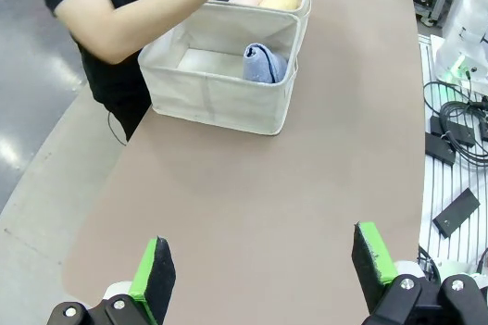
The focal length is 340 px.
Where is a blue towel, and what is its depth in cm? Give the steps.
Pixel: (266, 67)
Endpoints: (263, 81), (267, 47)
Apparent span = √((267 - 263)² + (81 - 47)²) = 34 px
True span ≈ 5.9 cm
Depth = focal length · true span / apparent span = 340 · 5.9 / 34 = 59.0 cm
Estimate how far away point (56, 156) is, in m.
1.71
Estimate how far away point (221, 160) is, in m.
0.64
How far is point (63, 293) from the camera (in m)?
1.29
